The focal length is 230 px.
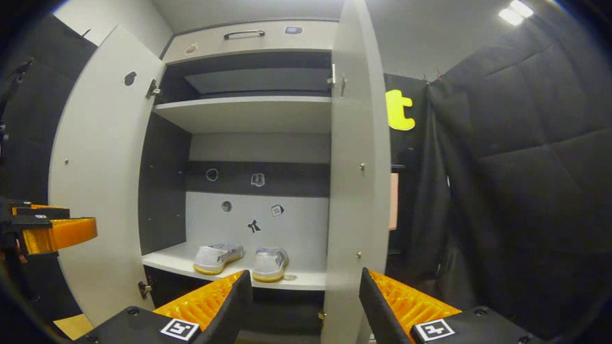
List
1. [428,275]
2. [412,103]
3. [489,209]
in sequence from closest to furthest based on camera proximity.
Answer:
[489,209], [428,275], [412,103]

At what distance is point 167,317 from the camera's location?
61 millimetres

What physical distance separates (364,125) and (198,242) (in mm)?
708

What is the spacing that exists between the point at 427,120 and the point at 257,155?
965mm

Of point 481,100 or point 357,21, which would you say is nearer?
point 357,21

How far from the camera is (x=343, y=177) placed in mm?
306

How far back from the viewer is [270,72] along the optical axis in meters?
0.589

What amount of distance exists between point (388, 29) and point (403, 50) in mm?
232

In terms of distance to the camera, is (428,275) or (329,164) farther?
(428,275)

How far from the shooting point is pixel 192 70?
0.541 meters

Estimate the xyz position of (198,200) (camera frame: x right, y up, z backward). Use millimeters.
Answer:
(-369, -106, -687)

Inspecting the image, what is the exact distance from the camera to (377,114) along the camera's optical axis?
17.5 centimetres

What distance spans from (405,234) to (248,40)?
108.0 centimetres

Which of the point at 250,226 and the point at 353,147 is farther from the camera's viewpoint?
the point at 250,226

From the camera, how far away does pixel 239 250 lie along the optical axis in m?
0.558

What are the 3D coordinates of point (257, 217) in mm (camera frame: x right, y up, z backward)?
(-155, -165, -682)

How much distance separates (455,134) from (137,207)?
1.274 meters

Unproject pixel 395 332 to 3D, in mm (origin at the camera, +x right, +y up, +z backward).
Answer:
(38, -76, -63)

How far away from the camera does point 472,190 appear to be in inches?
29.78

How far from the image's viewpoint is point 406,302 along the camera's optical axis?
0.087m

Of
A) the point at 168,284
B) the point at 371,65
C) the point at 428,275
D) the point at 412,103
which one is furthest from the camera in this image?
the point at 412,103

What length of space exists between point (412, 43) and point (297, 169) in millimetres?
1399

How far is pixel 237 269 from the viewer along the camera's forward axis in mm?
463
